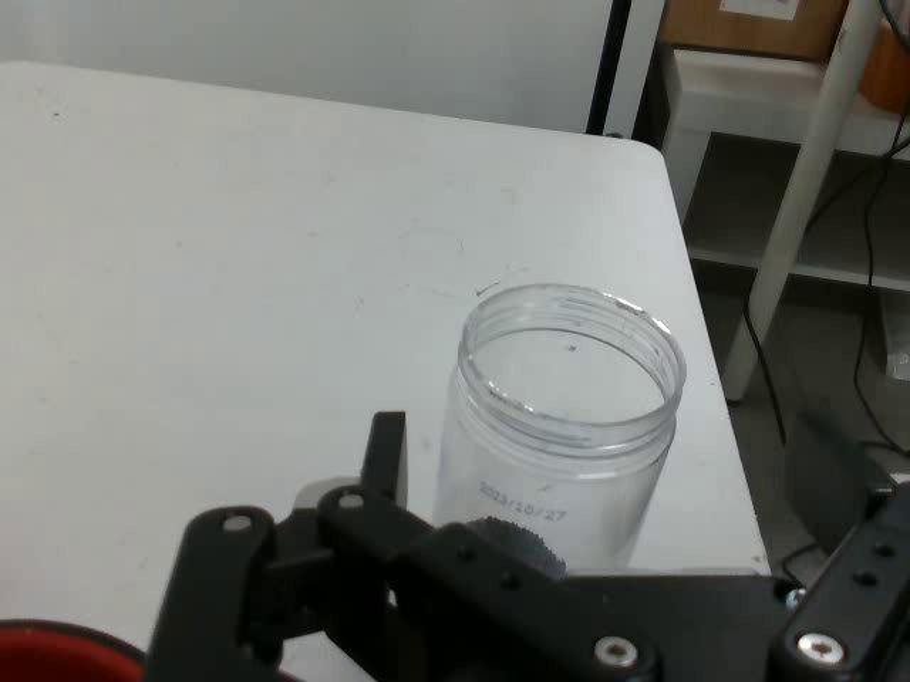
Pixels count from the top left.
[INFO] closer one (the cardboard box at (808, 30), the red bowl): The red bowl.
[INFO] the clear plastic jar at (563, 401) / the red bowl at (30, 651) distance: 0.188 meters.
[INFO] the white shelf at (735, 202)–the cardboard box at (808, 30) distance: 0.279 meters.
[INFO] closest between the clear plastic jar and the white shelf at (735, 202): The clear plastic jar.
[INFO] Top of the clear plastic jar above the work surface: 0.178 meters.
